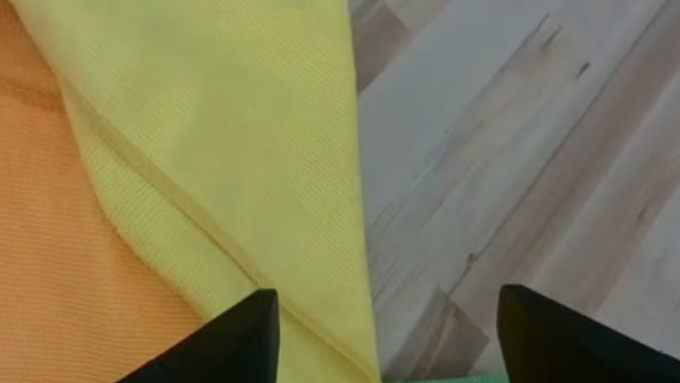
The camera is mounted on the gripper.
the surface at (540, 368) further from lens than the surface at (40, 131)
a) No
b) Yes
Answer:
a)
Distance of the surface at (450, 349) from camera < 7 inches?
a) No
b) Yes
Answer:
a)
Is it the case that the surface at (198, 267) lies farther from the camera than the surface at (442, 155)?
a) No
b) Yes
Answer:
a)
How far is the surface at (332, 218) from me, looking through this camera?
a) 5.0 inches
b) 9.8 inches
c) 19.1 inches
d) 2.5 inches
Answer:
b)
